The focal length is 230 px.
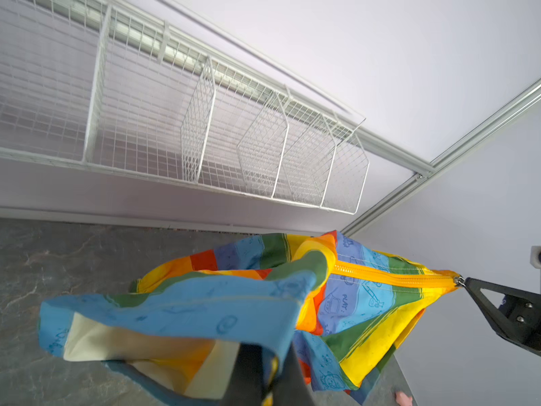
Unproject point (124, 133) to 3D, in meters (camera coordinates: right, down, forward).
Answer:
(-0.253, -0.113, 0.385)

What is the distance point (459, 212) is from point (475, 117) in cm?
25.1

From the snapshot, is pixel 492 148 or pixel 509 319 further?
pixel 492 148

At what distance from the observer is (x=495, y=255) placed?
25.06 inches

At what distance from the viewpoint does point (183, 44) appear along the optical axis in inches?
11.64

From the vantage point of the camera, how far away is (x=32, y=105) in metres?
0.311

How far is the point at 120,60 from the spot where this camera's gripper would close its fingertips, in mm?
365

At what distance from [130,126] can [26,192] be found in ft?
0.779

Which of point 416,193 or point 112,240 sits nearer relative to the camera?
point 112,240

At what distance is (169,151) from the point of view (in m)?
0.440

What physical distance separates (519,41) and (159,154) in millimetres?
754

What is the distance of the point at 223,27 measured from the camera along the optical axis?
303 mm

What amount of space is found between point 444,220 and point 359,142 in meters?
0.421

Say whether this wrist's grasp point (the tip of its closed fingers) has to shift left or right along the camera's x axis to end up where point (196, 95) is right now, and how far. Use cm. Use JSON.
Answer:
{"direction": "left", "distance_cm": 11.2}

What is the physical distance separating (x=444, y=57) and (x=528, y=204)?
0.439 meters

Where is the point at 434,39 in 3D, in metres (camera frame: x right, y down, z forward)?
(0.290, -0.270, 0.413)

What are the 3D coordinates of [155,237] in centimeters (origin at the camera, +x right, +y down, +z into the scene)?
(-27.0, 7.5, 52.2)

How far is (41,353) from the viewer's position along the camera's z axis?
326mm

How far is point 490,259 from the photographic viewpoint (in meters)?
0.643

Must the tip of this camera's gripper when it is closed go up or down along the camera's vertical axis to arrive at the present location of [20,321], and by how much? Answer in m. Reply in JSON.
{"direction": "down", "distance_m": 0.118}

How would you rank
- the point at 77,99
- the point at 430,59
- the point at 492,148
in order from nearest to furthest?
the point at 77,99 → the point at 430,59 → the point at 492,148

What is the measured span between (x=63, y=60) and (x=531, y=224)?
38.99 inches

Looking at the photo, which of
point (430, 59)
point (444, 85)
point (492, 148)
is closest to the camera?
point (430, 59)

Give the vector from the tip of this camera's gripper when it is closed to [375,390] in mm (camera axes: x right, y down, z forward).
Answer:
(283, 417, 531)

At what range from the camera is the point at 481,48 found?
46.2 centimetres

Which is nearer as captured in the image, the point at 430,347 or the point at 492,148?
the point at 492,148

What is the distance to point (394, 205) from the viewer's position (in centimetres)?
84.1
